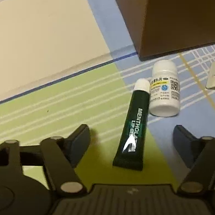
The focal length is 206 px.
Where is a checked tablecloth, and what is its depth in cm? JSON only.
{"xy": [31, 36], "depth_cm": 22.2}
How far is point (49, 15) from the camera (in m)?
0.238
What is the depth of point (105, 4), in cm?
25.2
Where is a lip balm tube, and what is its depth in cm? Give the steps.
Position in the image: (132, 129)
Endpoints: (127, 169), (145, 79)
Apparent span = √((145 − 127)² + (169 − 79)²) = 92 px
Physical span ≈ 8.2 cm
Depth = focal length × physical span / apparent span = 206 × 8.2 / 92 = 18.4 cm
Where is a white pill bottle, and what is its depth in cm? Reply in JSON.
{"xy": [164, 92], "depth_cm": 17.1}
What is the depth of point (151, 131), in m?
0.180
